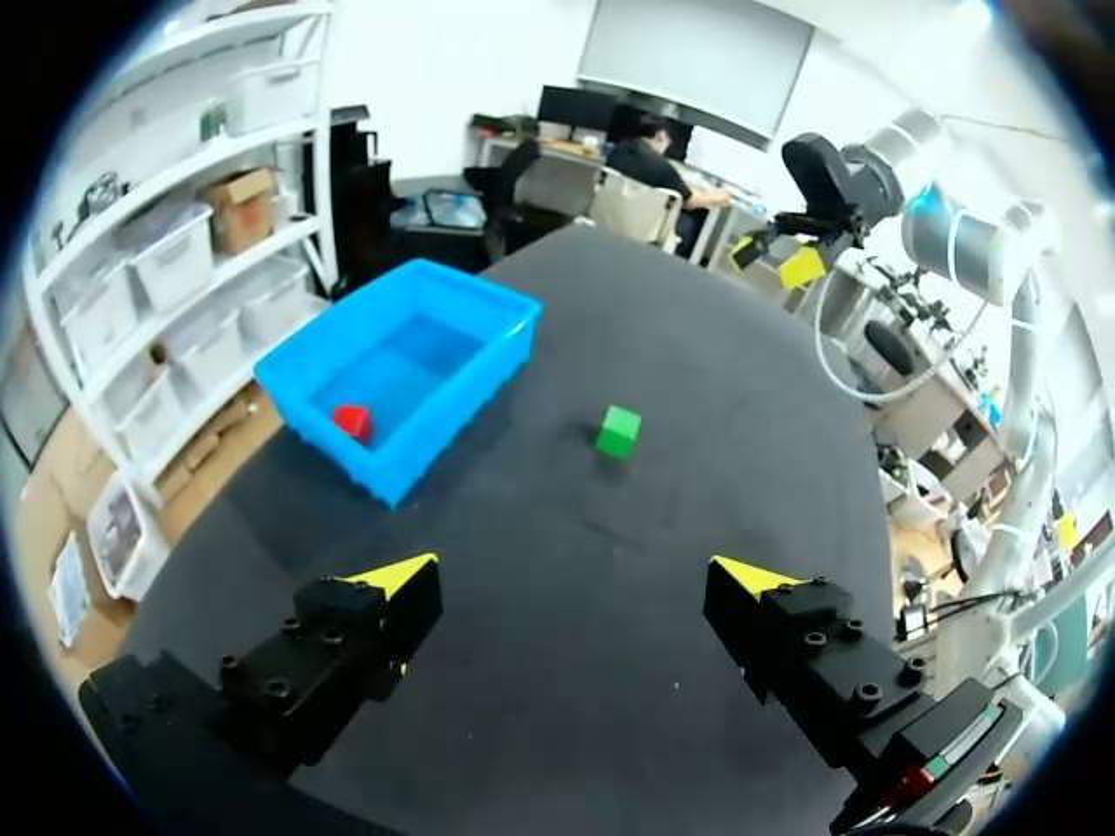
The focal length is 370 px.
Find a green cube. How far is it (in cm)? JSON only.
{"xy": [621, 422], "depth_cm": 32.3}
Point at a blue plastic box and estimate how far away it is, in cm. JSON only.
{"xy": [427, 340], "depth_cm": 37.8}
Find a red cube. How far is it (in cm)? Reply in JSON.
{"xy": [354, 418], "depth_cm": 25.5}
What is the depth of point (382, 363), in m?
0.34
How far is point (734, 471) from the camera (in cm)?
35.5
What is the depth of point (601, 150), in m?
2.14
